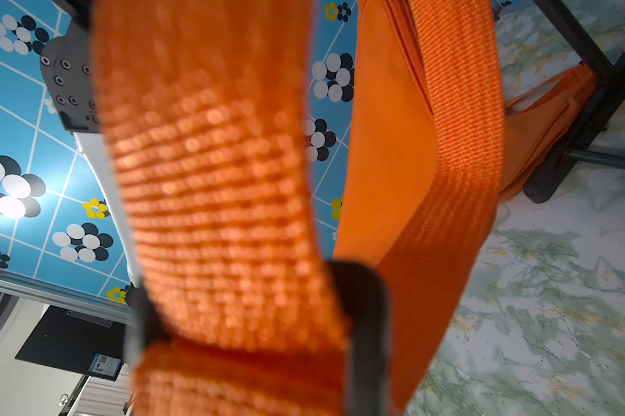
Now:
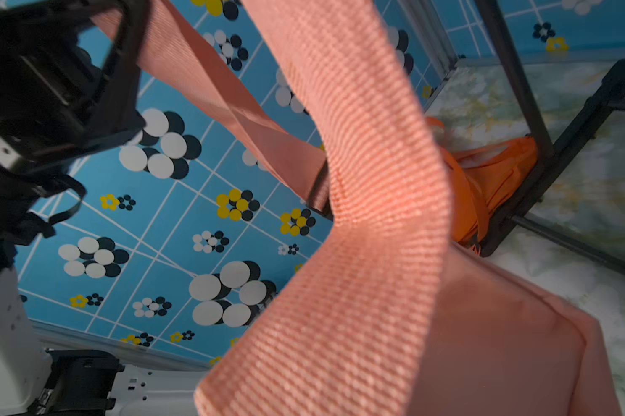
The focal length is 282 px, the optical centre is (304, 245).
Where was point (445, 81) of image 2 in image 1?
hidden
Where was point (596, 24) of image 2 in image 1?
out of view
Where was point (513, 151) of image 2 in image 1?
[567, 83]
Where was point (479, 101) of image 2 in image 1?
[526, 44]
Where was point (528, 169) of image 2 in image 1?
[587, 98]
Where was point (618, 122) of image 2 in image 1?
out of view
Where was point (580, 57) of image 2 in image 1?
out of view
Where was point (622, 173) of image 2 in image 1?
out of view
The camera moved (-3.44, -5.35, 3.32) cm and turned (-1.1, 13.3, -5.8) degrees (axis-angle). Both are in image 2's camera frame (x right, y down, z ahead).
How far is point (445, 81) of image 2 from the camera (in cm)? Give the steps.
In image 1: hidden, so can't triangulate
Depth ≈ 65.2 cm
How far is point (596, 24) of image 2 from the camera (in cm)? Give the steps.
In image 1: out of view, so can't triangulate
Depth ≈ 42.7 cm
